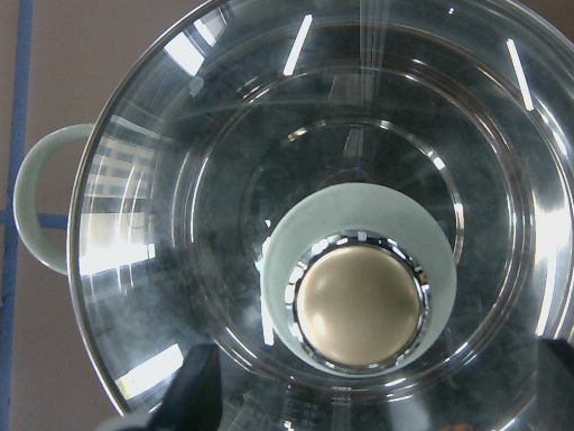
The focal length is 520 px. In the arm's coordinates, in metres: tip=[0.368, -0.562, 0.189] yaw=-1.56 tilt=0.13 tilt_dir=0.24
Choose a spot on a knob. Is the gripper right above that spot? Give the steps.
Knob: pixel (361, 309)
Where the gripper would land: (374, 353)
Gap right in the image: about -0.005 m
Gap up in the image: about 0.016 m
Image right, in the arm's axes = (cos(yaw), sin(yaw)) = (cos(-1.56), sin(-1.56)) = (0.011, -1.000)
Image up, in the arm's axes = (-sin(yaw), cos(yaw)) = (1.000, 0.011)
Move = gap right * image right + gap up * image up = -0.005 * (0.011, -1.000) + 0.016 * (1.000, 0.011) = (0.016, 0.005) m
Goal = tip + move = (0.368, -0.562) + (0.016, 0.005) = (0.384, -0.557) m
Distance to move = sqrt(0.016^2 + 0.005^2) = 0.017 m
Lined up (within 0.02 m)? 0.017 < 0.02, so yes
